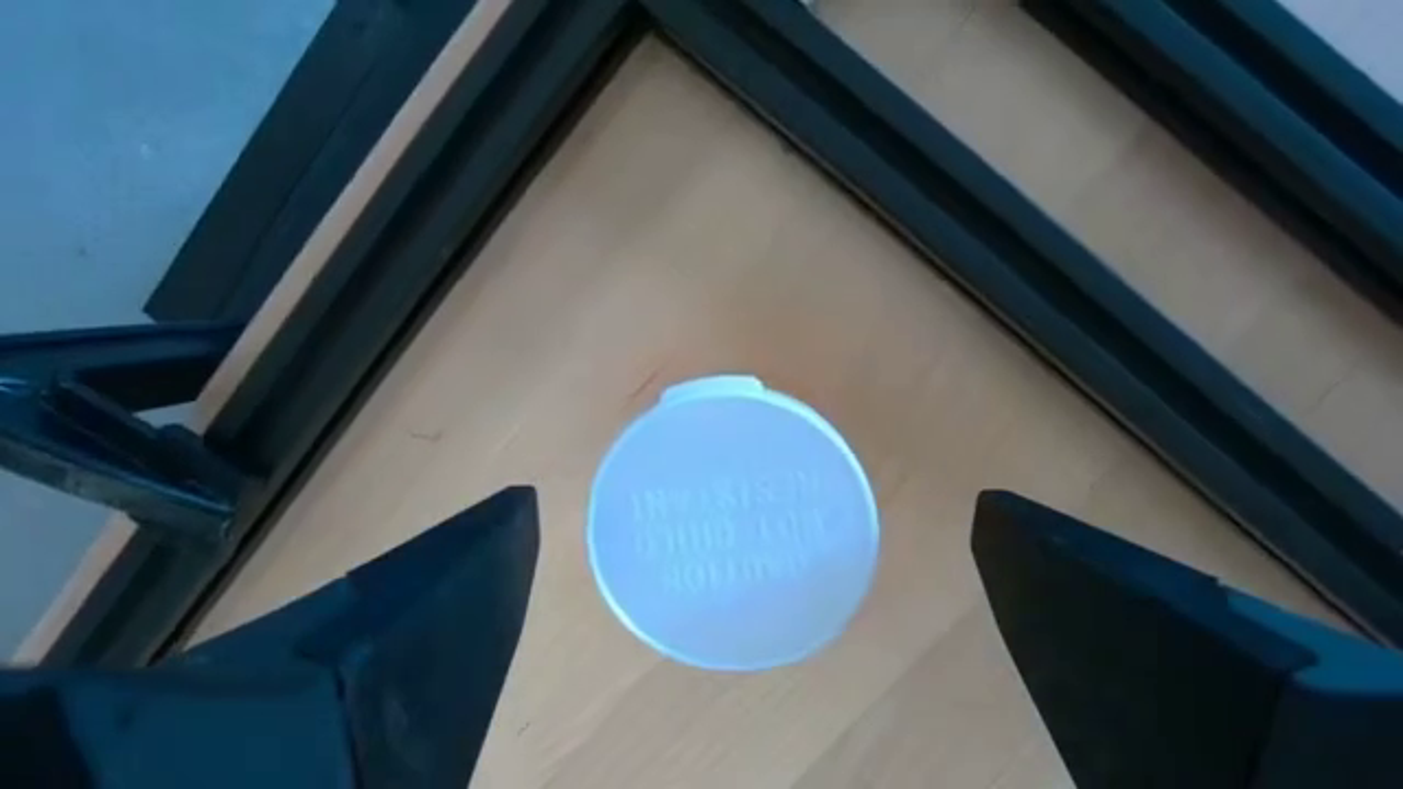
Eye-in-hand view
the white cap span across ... 4 cm
